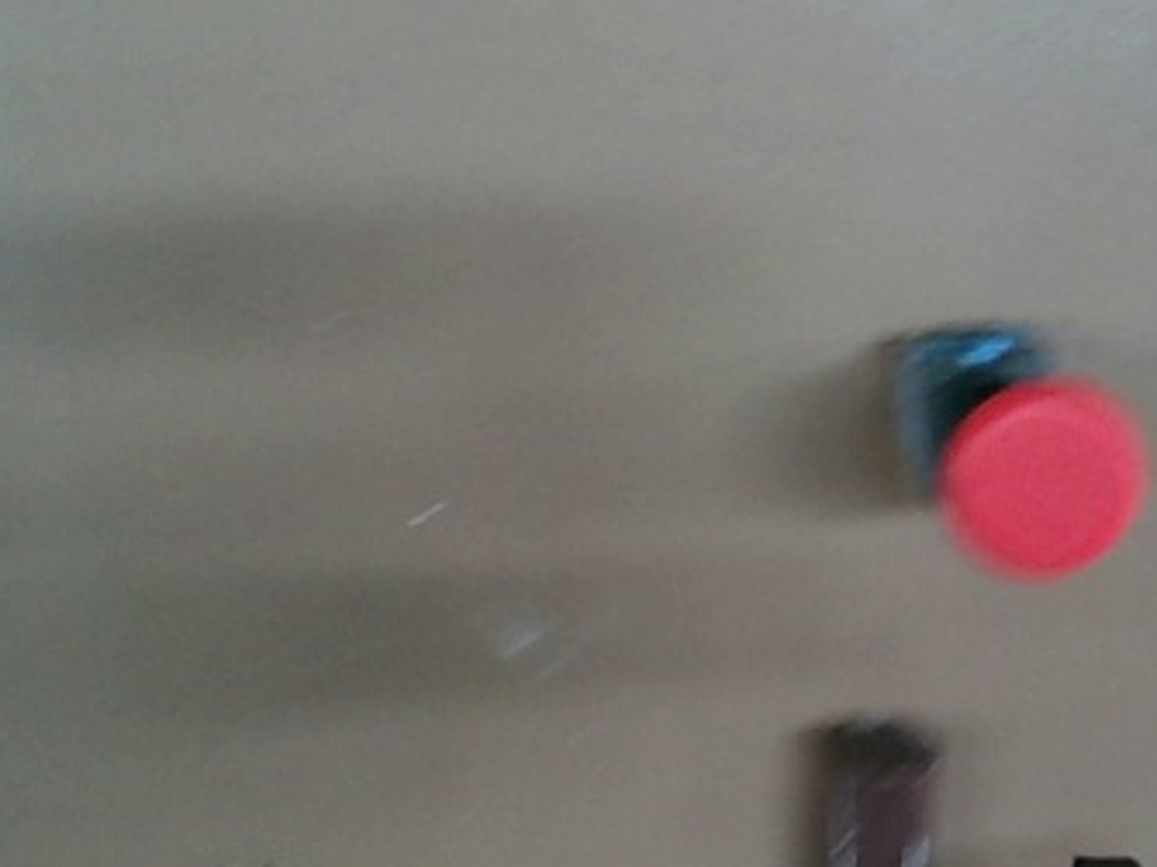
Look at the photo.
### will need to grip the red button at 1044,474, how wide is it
about 40 millimetres

